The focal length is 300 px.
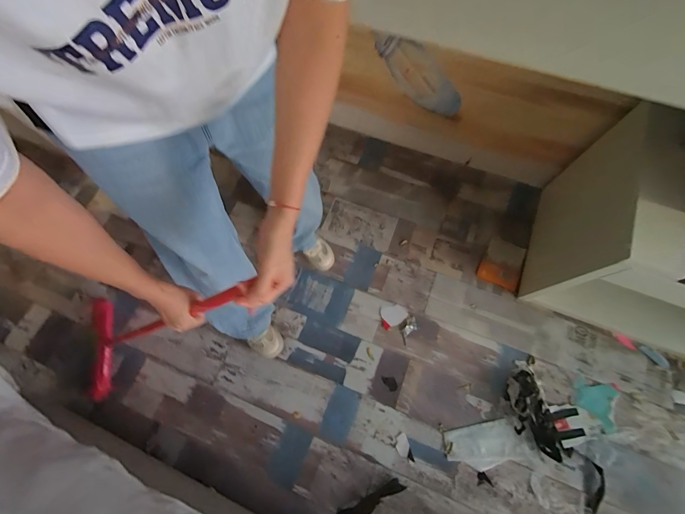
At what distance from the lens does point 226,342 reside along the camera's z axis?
1096mm

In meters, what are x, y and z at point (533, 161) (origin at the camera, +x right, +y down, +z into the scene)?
(0.713, -0.356, 1.132)

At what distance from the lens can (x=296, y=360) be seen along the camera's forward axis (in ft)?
3.512

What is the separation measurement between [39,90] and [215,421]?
104.9 cm

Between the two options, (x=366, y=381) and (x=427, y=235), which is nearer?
(x=366, y=381)

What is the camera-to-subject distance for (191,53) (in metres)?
0.249

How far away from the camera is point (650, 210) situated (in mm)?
675

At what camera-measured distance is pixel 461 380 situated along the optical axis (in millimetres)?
1007

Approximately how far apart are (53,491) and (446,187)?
143.1cm

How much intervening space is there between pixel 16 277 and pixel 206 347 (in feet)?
2.709

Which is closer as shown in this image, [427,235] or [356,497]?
[356,497]

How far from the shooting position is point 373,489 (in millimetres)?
916

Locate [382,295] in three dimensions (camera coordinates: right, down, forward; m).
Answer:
(0.151, 0.144, 1.137)

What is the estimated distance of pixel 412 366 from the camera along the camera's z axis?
3.406 feet

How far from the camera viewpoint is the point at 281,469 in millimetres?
945

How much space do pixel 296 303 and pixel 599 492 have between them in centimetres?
106.1

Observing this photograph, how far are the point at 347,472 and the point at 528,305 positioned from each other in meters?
0.825

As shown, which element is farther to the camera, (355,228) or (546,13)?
(355,228)

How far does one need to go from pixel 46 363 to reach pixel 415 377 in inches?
50.62

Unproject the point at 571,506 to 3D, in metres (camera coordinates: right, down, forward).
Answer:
(0.645, 0.701, 0.855)

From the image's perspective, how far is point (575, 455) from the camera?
2.936 feet
